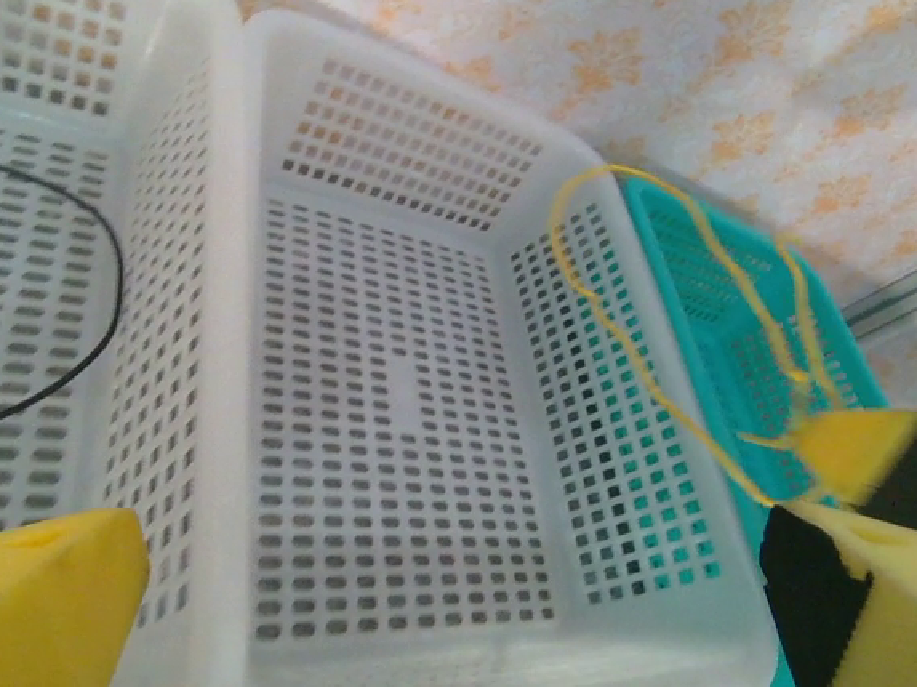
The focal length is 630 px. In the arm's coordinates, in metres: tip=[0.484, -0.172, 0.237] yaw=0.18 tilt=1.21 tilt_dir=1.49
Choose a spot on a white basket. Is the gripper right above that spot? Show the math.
White basket: at (376, 439)
Going straight down, the gripper lands at: (222, 654)
Gap right in the picture ≈ 0.088 m
Gap up in the picture ≈ 0.128 m
Picture right, in the arm's axes = (cos(yaw), sin(yaw)) = (cos(0.18), sin(0.18)) = (0.984, 0.179)
Picture up, in the arm's axes = (-sin(yaw), cos(yaw)) = (-0.179, 0.984)
Move = gap right × picture right + gap up × picture up = 0.088 × (0.984, 0.179) + 0.128 × (-0.179, 0.984) = (0.064, 0.142) m
Goal = tip + move = (0.484, -0.172) + (0.064, 0.142) = (0.548, -0.030) m
Length of the move = √(0.064² + 0.142²) = 0.156 m
Lined up (within 0.02 m)? 0.156 ≥ 0.02, so no
